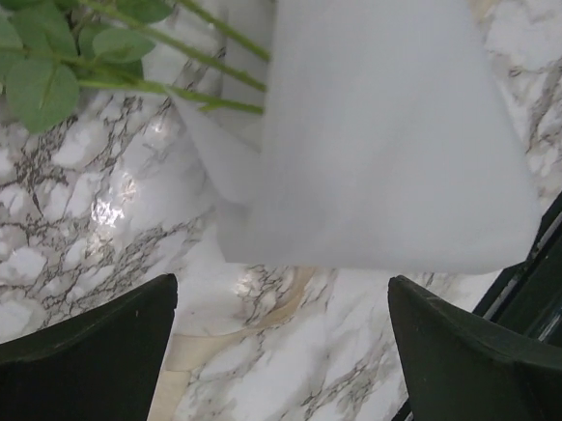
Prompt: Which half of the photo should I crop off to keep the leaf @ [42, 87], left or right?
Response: right

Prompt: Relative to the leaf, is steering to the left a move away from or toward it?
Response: toward

